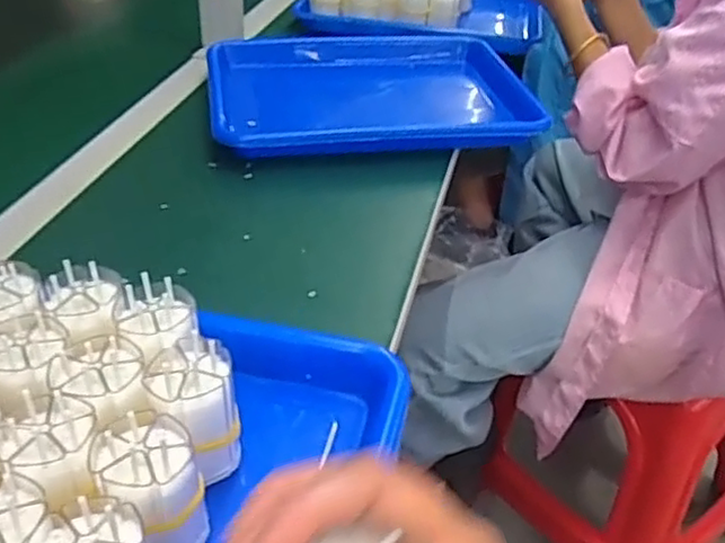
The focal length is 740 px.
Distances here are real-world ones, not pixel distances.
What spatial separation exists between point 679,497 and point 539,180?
0.55m

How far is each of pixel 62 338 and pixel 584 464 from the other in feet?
3.78

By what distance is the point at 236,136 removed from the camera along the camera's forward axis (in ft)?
2.24

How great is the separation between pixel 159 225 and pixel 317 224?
12.8 centimetres

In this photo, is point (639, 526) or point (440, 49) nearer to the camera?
point (440, 49)

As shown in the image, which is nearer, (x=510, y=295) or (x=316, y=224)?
(x=316, y=224)

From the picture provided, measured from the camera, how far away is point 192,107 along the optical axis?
77.4 cm

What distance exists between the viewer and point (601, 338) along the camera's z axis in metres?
0.83

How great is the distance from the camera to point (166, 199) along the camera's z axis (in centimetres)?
63.8

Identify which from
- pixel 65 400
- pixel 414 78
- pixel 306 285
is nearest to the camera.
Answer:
pixel 65 400

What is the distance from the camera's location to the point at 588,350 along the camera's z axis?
84.2cm

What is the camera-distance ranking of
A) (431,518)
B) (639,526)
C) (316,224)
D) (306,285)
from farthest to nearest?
(639,526) → (316,224) → (306,285) → (431,518)

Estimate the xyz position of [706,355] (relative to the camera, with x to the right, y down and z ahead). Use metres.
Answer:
(0.390, 0.095, 0.832)

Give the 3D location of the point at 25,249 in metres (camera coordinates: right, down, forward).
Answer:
(-0.257, -0.017, 0.571)

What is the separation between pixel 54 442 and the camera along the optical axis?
0.981ft

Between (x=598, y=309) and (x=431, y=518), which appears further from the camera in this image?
(x=598, y=309)

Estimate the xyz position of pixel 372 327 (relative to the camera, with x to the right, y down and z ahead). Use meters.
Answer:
(0.007, 0.039, 0.514)

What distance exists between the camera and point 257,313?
20.66 inches

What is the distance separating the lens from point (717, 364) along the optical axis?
0.82m

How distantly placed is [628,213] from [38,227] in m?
0.62

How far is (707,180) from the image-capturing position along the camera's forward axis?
799mm

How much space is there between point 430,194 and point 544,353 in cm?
29.8

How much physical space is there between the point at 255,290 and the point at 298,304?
3.6 centimetres
